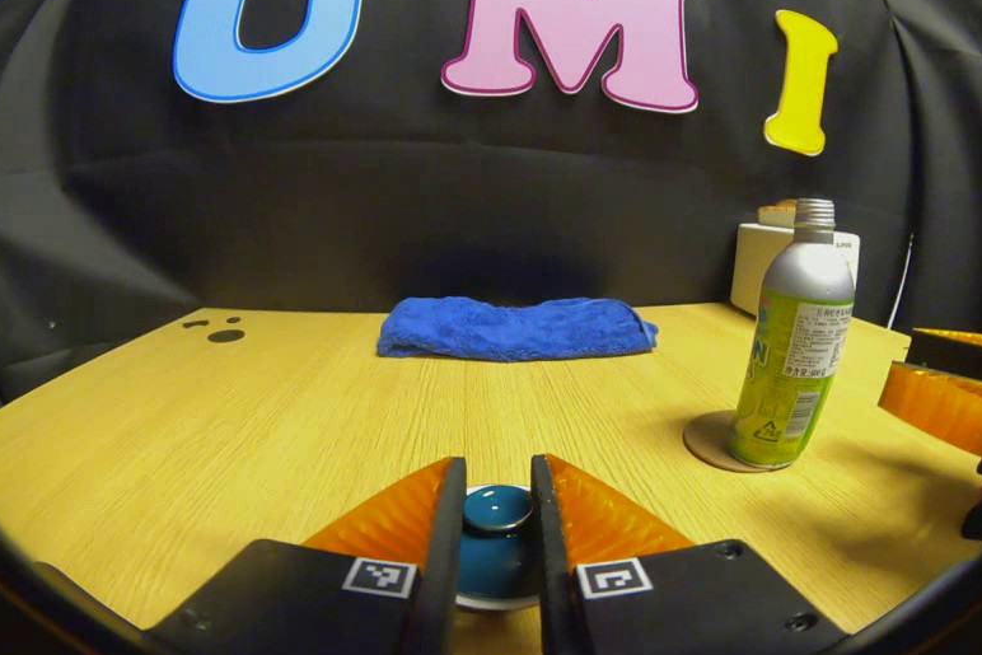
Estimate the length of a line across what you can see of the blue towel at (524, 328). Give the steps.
Real size: about 32.5 cm
Endpoints: (382, 327), (657, 330)
Size in the image = sqrt((657 - 382)^2 + (330 - 327)^2) = 275 px
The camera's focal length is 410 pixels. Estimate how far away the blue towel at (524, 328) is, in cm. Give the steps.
Depth = focal length * real size / size in the image = 410 * 32.5 / 275 = 48.5 cm
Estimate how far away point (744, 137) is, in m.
0.520
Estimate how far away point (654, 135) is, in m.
0.513
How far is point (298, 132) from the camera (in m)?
0.464
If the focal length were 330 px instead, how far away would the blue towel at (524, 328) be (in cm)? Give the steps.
Depth = focal length * real size / size in the image = 330 * 32.5 / 275 = 39.0 cm
